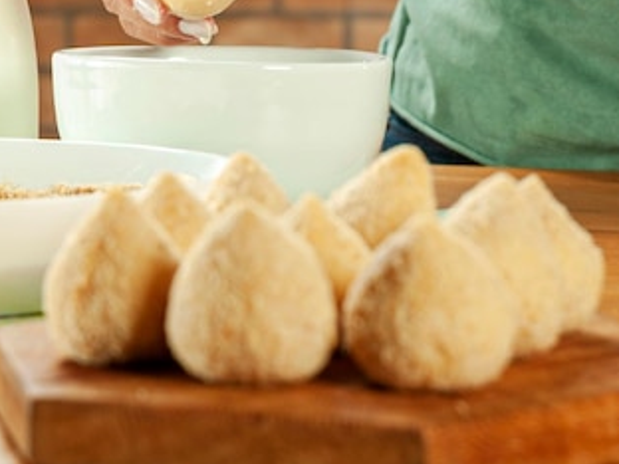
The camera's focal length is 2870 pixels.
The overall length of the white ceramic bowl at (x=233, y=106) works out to 0.18 m.
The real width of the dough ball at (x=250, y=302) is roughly 0.07 m.
